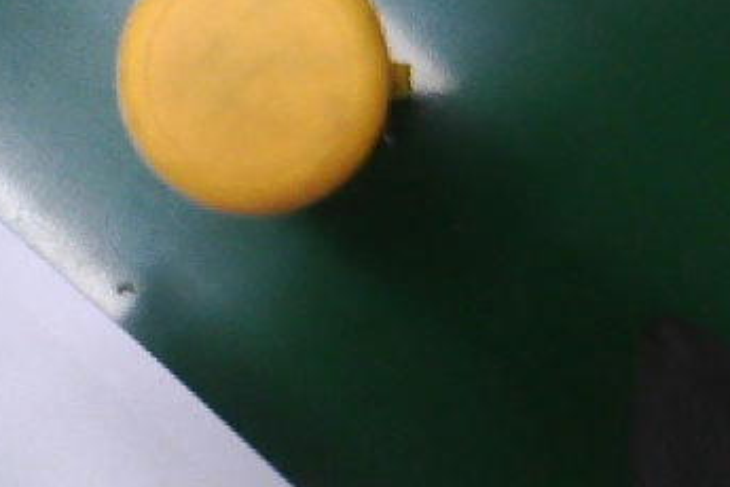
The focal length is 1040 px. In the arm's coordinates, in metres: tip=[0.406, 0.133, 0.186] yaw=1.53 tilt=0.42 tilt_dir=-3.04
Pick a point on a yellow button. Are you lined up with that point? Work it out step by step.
Yellow button: at (254, 75)
Where the gripper would land: (337, 308)
Offset right in the picture ≈ -0.003 m
Offset up in the picture ≈ 0.036 m
Picture right, in the arm's axes = (cos(yaw), sin(yaw)) = (cos(1.53), sin(1.53)) = (0.041, 0.999)
Picture up, in the arm's axes = (-sin(yaw), cos(yaw)) = (-0.999, 0.041)
Move = offset right · picture right + offset up · picture up = -0.003 · (0.041, 0.999) + 0.036 · (-0.999, 0.041) = (-0.036, -0.002) m
Target = tip + move = (0.406, 0.133) + (-0.036, -0.002) = (0.370, 0.131) m
Length of the move = √((-0.036)² + (-0.002)²) = 0.036 m
Lined up (within 0.02 m)? 0.036 ≥ 0.02, so no
